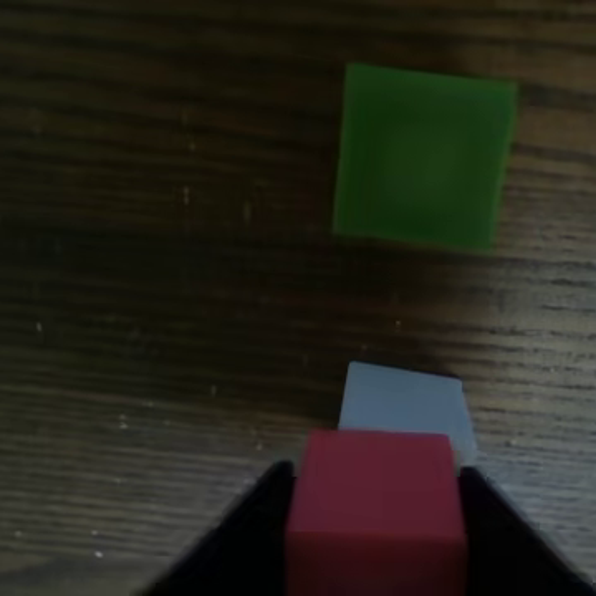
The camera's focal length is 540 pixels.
Prompt: Where along the depth axis is the green cube at (424, 156), counting from the camera?
Response: 8.2cm

Prompt: How wide must the gripper open to fit around the green cube at (424, 156)?
Response: 2.5cm

Prompt: distance from camera to the pale grey cube at (408, 406)?
Response: 11.1cm

Prompt: The red cube at (371, 495) — depth?
Response: 8.0cm

